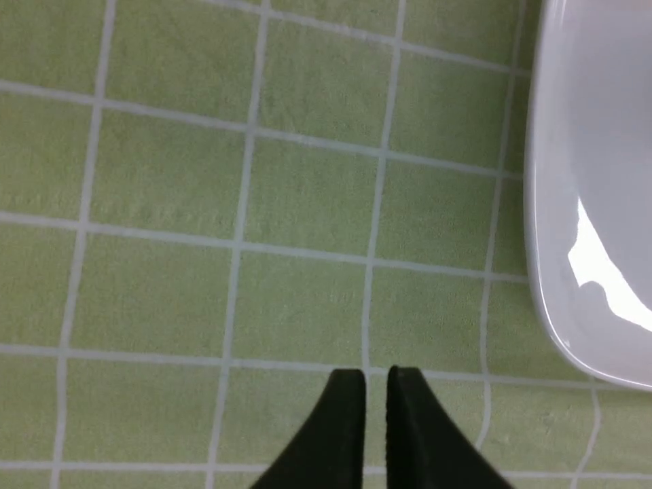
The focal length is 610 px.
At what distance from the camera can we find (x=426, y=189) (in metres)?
0.219

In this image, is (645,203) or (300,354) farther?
(645,203)

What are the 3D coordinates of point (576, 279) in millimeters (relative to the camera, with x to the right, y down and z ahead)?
(93, 13, 223)

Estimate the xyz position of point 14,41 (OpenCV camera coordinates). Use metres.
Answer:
(-0.092, -0.060, 0.187)

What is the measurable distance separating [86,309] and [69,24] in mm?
87

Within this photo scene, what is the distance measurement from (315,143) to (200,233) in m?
0.049

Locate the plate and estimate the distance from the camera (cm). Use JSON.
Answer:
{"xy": [627, 102], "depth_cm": 23.0}

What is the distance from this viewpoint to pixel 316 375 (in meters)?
0.210

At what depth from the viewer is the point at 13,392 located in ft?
0.616

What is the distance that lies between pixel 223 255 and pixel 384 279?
57 mm

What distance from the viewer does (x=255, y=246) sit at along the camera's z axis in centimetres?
20.4

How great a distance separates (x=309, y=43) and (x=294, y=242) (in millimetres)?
67

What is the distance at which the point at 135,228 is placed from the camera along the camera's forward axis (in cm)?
19.6

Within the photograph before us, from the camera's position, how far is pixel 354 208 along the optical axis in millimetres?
212

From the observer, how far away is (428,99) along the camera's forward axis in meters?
0.219

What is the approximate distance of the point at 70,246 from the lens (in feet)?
0.628

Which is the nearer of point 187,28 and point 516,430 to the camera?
point 187,28
